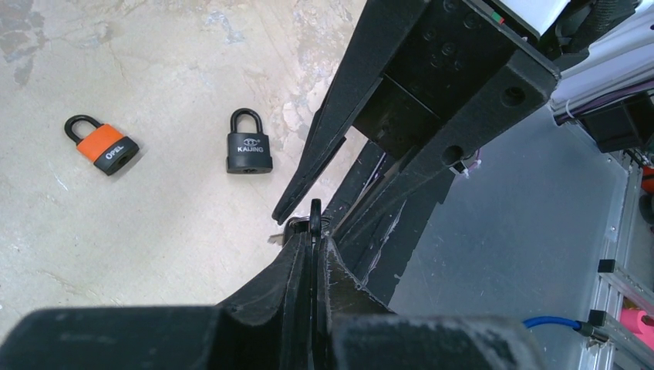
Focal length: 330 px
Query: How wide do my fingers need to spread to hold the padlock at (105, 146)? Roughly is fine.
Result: 4 centimetres
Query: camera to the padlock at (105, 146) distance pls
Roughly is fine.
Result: 36 centimetres
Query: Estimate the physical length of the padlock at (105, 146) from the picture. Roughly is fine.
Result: 8 centimetres
